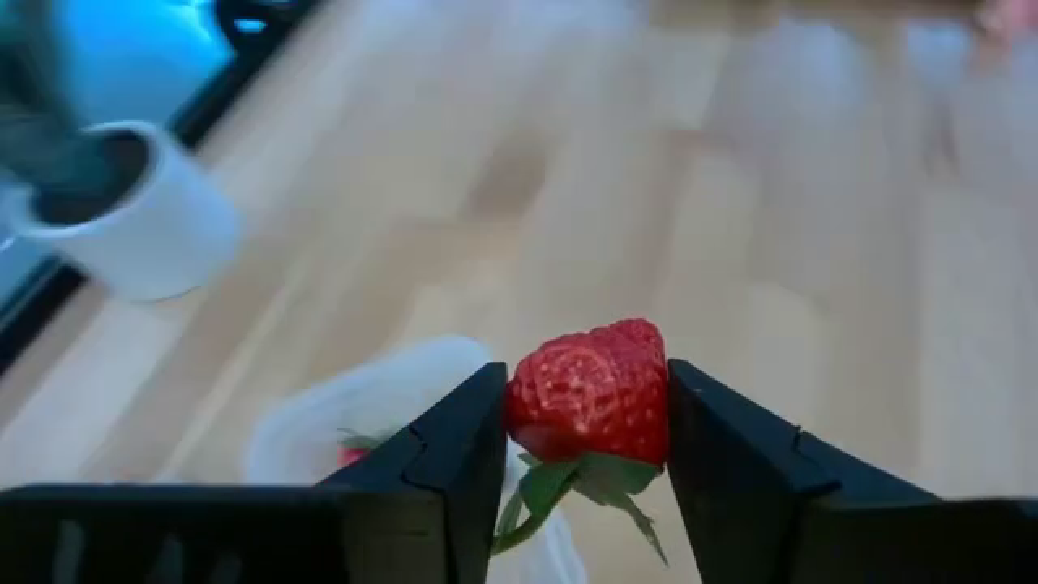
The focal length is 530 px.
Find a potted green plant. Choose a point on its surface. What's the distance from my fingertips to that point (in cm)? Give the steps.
Where the fingertips would meet: pixel (572, 389), depth ≈ 11.0 cm
Potted green plant: pixel (117, 201), depth ≈ 30.9 cm
Forward = object depth - fingertip depth = 30.9 - 11.0 = 19.9 cm
Right of the fingertips ≈ -25.2 cm
Down from the fingertips ≈ -7.6 cm
Straight-line distance = sqrt(forward^2 + right^2 + down^2) = sqrt(19.9^2 + (-25.2)^2 + (-7.6)^2) = 33.0 cm
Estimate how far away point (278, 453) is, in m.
0.25
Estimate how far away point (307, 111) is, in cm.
44.4
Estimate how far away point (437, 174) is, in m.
0.39
